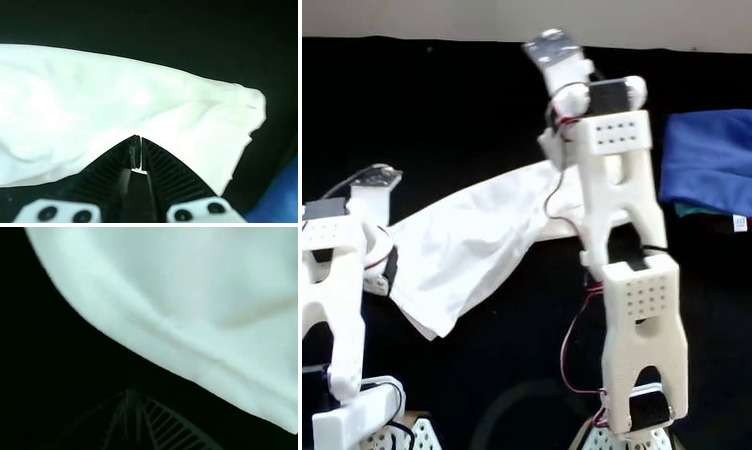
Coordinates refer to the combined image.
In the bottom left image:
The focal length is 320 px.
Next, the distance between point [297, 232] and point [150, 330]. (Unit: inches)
2.8 in
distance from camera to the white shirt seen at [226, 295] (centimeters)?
13.3 cm
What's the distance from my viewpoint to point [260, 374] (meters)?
0.147 m
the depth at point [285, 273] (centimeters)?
13.2 cm
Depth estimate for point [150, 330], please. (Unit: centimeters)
13.3 cm
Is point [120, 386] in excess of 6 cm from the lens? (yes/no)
yes
